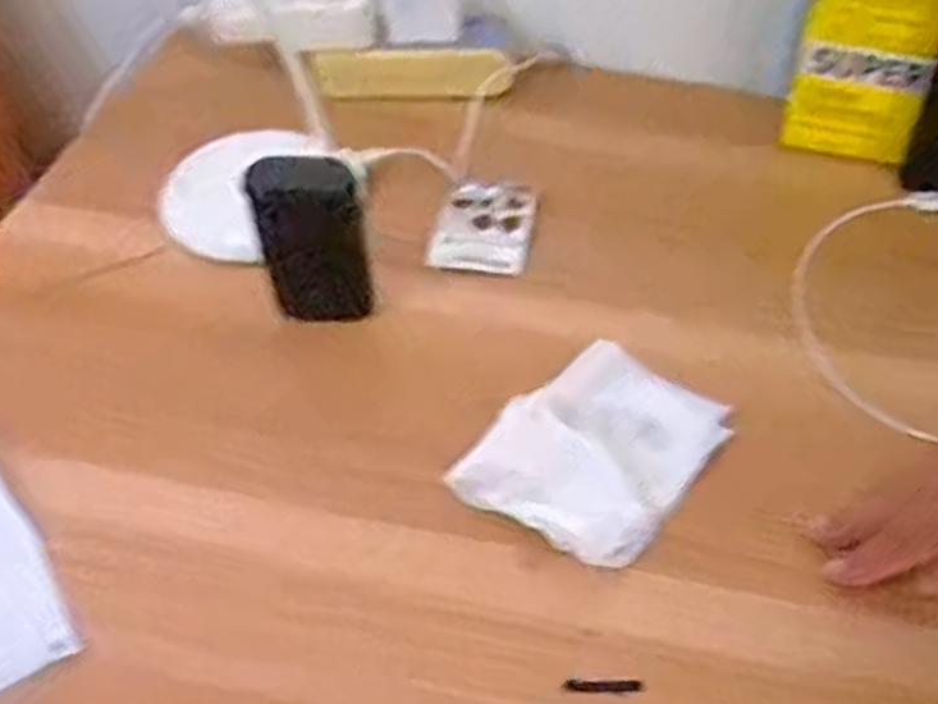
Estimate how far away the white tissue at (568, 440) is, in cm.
48.6
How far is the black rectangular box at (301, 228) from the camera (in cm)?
51.4
